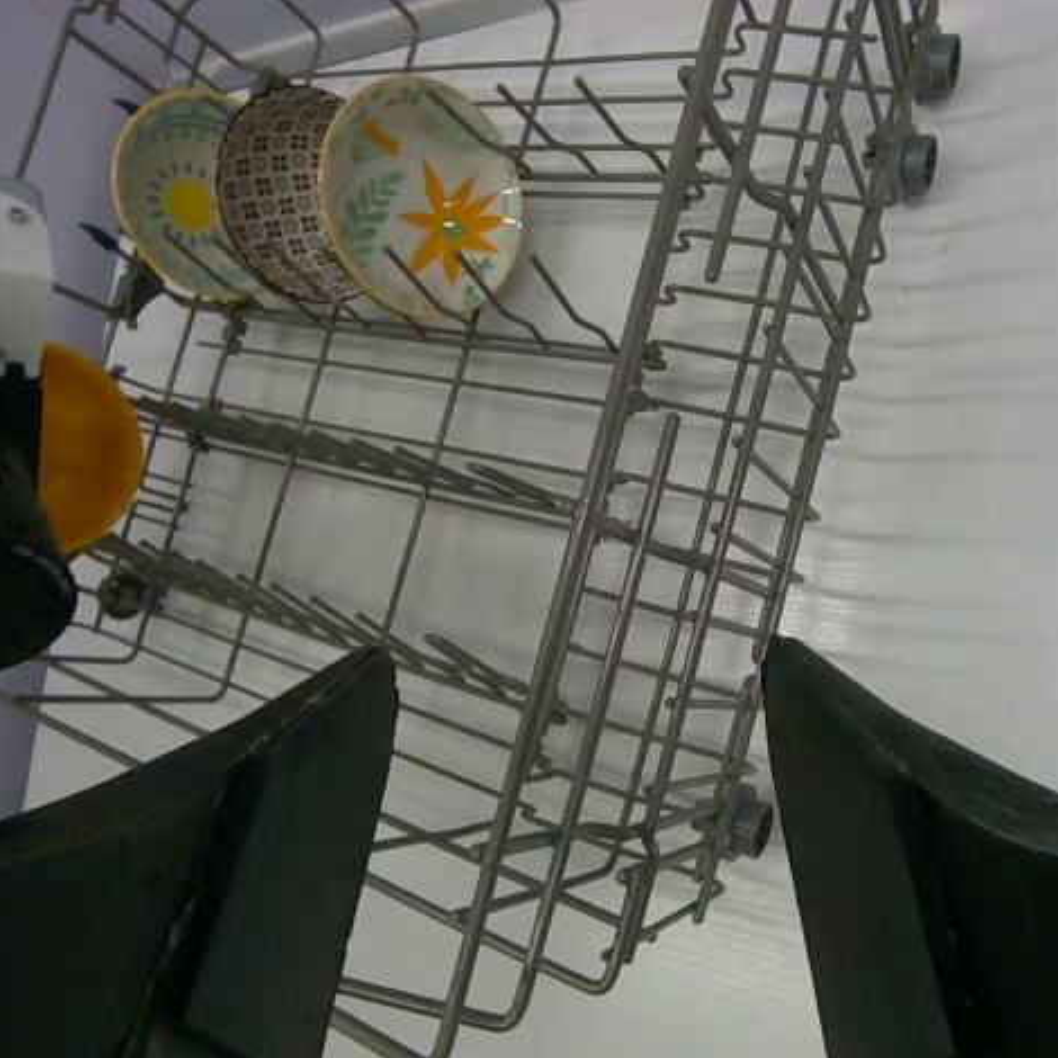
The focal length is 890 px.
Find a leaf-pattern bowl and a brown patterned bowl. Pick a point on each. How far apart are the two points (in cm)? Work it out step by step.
Leaf-pattern bowl: pixel (426, 219), depth ≈ 50.2 cm
Brown patterned bowl: pixel (287, 160), depth ≈ 45.8 cm
Offset in the image plane ≈ 6.5 cm
Depth offset = 50.2 - 45.8 = 4.4 cm
Distance = √(offset in the image plane² + depth offset²) = √(6.5² + 4.4²) = 7.8 cm
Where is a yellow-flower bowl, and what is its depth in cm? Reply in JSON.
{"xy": [178, 196], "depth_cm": 55.0}
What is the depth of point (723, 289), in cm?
46.2
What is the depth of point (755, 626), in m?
0.43
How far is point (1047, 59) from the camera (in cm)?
42.6
